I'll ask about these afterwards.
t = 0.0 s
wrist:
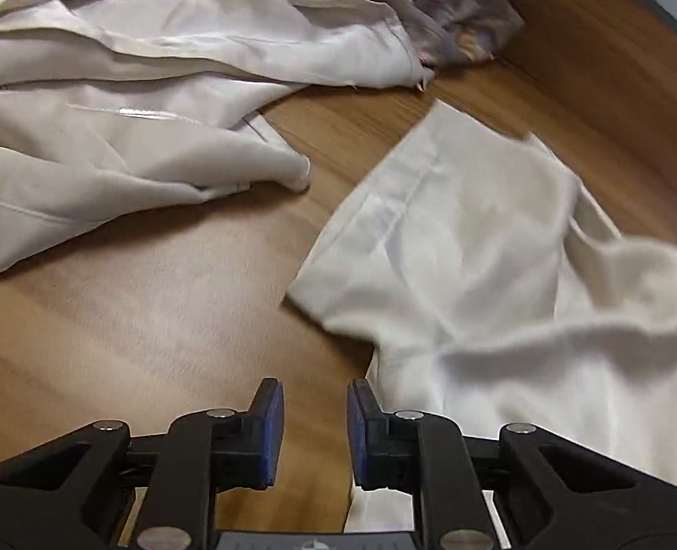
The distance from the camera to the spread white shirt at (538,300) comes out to 27.6 centimetres.
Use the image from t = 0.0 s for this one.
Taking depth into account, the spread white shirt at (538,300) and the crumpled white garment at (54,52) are 29.7 centimetres apart.
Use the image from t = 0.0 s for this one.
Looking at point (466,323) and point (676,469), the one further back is point (676,469).
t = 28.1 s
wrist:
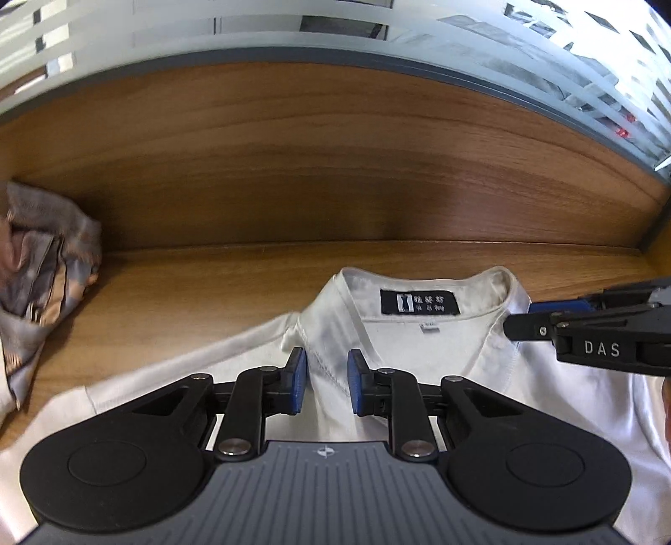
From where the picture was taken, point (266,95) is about 14.3 centimetres away.
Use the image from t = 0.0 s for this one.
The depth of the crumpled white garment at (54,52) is 22.6 centimetres.
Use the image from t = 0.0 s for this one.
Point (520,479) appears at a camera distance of 8.0 centimetres.
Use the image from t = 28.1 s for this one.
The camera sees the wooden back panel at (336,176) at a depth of 19.0 centimetres.
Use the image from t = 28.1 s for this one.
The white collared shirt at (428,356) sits 17.9 centimetres from the camera.
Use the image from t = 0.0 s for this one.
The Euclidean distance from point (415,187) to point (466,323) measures 8.0 centimetres.
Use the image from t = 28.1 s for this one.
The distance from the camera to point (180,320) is 17.7 centimetres.
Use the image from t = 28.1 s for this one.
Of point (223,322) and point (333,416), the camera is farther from point (223,322).
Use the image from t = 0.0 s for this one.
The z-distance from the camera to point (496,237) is 29.2 centimetres.
